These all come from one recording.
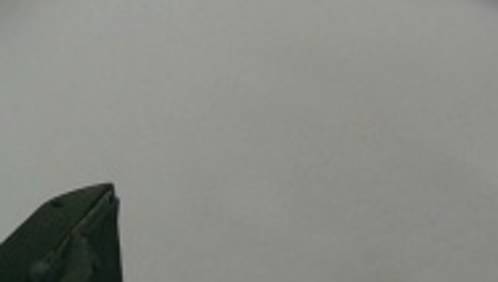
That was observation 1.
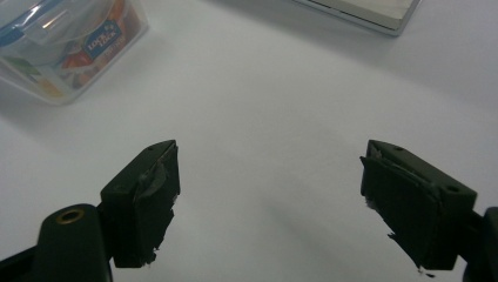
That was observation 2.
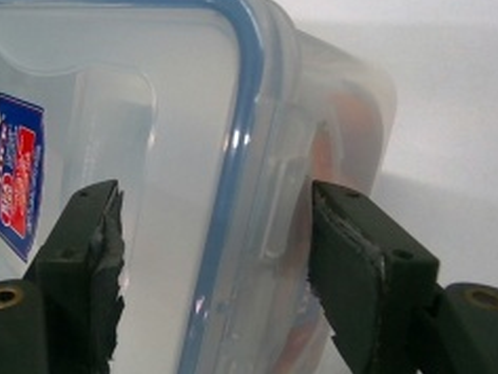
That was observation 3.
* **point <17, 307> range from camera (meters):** 0.059
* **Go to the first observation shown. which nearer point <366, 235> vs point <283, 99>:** point <366, 235>
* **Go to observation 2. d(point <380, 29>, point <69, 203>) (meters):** 0.275
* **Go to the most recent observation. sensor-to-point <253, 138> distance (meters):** 0.083
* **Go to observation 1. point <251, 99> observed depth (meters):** 0.202
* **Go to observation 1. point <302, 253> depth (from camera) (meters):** 0.169
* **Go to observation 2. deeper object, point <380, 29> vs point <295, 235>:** point <380, 29>
